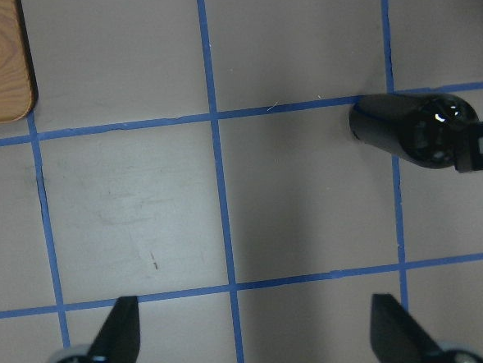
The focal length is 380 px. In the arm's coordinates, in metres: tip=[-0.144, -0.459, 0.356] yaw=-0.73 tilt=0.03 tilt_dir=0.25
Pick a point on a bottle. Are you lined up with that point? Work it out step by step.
Bottle: at (408, 130)
Where the gripper would land: (227, 187)
Error right in the image ≈ 0.169 m
Error up in the image ≈ 0.075 m
Image right, in the arm's axes = (cos(yaw), sin(yaw)) = (cos(-0.73), sin(-0.73)) = (0.745, -0.667)
Image up, in the arm's axes = (-sin(yaw), cos(yaw)) = (0.667, 0.745)
Move = error right × image right + error up × image up = 0.169 × (0.745, -0.667) + 0.075 × (0.667, 0.745) = (0.176, -0.057) m
Goal = tip + move = (-0.144, -0.459) + (0.176, -0.057) = (0.032, -0.516) m
Length of the move = √(0.176² + (-0.057)²) = 0.185 m
Lined up (within 0.02 m)? 0.185 ≥ 0.02, so no
